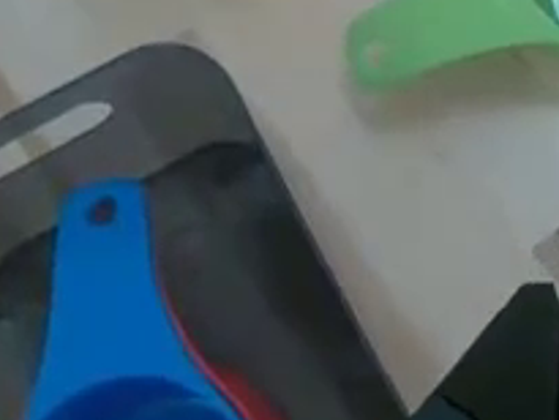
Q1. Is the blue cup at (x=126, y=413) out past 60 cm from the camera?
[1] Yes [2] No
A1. [2] No

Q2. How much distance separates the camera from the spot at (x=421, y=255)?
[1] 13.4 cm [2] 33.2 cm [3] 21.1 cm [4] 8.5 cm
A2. [2] 33.2 cm

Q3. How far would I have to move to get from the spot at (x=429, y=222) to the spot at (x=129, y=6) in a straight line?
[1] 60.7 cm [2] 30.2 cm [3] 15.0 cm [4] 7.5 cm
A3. [3] 15.0 cm

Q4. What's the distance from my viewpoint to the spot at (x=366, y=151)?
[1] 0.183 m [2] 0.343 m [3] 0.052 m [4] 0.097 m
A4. [2] 0.343 m

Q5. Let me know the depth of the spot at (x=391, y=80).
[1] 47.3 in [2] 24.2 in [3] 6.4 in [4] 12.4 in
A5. [4] 12.4 in

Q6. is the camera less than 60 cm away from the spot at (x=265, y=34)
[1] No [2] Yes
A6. [2] Yes

